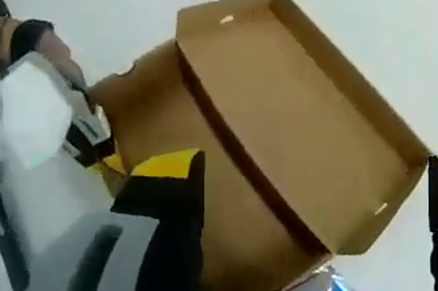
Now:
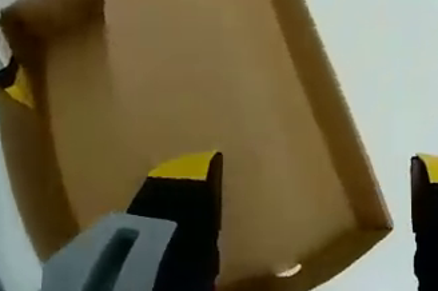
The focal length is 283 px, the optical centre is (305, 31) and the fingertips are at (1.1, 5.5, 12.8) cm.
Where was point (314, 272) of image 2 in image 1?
[392, 206]
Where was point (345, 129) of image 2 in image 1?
[385, 112]
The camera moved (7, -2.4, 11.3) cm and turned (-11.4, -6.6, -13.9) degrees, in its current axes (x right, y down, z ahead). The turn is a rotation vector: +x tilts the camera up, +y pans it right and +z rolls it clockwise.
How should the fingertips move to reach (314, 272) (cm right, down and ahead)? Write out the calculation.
In image 1: (392, 206)
Lens distortion: too large to triangulate
Depth by eye: about 14.9 cm
Right of the camera: about 0.6 cm
Down from the camera: about 17.6 cm
From the fingertips = (right, down, depth) - fingertips = (0.6, 17.6, 14.9) - (1.1, 5.5, 12.8) = (-0.5, 12.1, 2.1) cm
Is that point where the fingertips would close? no
